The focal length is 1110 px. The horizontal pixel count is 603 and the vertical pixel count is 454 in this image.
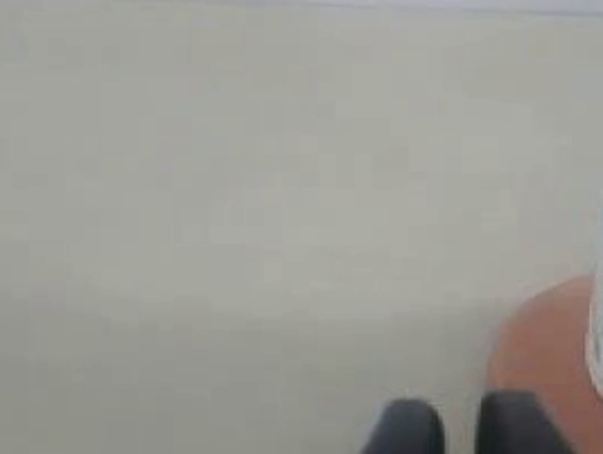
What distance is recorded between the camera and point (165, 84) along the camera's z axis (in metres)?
0.601

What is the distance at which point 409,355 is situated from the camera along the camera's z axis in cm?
41.2

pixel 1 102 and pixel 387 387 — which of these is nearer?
pixel 387 387

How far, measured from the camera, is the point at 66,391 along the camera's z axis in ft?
1.322

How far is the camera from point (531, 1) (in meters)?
0.675

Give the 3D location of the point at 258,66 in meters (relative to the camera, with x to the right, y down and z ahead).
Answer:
(-0.023, -0.088, 0.619)

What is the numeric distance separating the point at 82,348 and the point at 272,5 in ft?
1.083

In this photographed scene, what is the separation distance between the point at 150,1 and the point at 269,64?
112 mm

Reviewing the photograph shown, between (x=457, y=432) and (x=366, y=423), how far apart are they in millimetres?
31

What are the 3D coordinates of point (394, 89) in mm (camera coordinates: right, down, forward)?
(49, -74, 595)

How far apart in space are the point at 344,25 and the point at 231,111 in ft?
0.408

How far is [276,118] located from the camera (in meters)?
0.569

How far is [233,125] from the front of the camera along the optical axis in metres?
0.563

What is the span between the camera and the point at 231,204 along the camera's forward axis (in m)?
0.502

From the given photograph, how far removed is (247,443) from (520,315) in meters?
0.106

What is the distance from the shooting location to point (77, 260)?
46.8cm

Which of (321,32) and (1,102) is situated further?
(321,32)

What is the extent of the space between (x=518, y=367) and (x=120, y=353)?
146mm

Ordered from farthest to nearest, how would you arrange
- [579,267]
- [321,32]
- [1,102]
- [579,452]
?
[321,32] > [1,102] > [579,267] > [579,452]

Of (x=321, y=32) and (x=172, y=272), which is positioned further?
(x=321, y=32)

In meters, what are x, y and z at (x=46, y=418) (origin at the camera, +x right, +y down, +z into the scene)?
(-0.084, 0.065, 0.391)

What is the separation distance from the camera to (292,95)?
591mm

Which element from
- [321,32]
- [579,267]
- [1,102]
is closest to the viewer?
[579,267]
